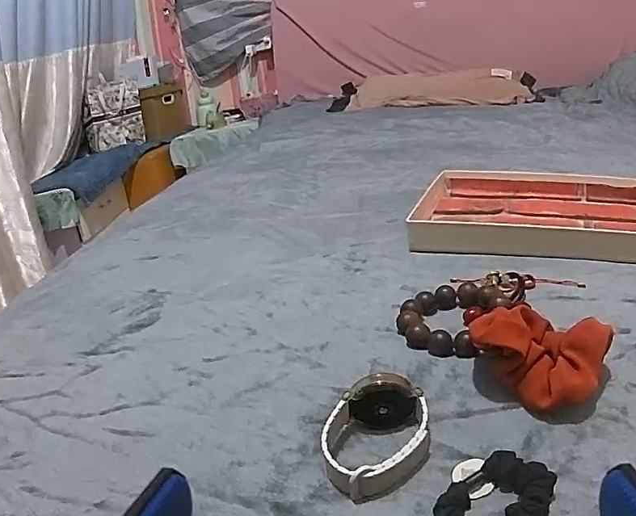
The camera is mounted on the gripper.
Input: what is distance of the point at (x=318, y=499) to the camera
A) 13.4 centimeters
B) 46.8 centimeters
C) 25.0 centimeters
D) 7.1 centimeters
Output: C)
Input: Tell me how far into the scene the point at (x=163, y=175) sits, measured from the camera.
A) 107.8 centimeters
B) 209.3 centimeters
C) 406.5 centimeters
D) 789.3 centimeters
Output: B)
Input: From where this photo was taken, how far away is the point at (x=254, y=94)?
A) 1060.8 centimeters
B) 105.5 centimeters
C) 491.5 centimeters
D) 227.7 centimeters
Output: D)
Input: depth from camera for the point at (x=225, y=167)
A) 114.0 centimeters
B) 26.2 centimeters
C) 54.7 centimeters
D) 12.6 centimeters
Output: A)
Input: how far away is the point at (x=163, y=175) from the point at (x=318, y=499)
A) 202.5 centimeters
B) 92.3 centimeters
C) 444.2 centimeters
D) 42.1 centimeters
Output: A)
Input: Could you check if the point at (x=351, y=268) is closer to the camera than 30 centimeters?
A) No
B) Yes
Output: A)
